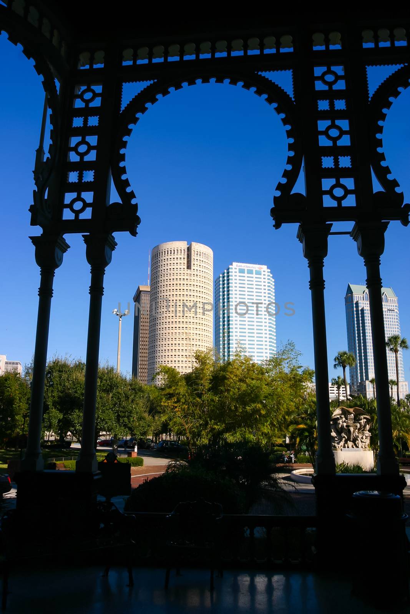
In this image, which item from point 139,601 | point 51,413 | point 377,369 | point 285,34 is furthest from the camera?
point 51,413

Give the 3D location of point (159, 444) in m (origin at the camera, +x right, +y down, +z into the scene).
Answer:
(-4.71, 14.14, 48.16)

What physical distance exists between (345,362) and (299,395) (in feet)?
64.2

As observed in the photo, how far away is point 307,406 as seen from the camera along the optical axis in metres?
24.2

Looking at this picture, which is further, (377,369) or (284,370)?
(284,370)

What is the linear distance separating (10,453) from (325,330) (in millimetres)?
33022

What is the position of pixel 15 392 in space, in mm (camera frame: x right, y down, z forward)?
(-11451, 5158, 28219)

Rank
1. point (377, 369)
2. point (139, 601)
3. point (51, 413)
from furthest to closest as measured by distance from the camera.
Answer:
point (51, 413) > point (377, 369) > point (139, 601)

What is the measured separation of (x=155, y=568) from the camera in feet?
16.9

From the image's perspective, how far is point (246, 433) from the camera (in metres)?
23.0

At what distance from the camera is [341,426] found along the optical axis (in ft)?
64.4

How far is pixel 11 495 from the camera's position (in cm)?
1814

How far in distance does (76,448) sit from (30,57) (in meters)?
43.7

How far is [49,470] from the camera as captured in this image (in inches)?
237

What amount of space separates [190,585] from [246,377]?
69.7ft

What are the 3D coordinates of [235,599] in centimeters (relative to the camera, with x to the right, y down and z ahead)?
(28, 270, 430)

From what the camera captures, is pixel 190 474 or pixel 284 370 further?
pixel 284 370

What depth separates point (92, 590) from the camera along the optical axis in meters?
4.51

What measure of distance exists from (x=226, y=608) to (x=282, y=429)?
22.6 metres

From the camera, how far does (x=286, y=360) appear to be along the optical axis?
2841cm

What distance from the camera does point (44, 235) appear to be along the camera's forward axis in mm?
6672

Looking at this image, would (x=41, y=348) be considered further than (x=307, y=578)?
Yes

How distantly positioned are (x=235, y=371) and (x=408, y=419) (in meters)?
9.06
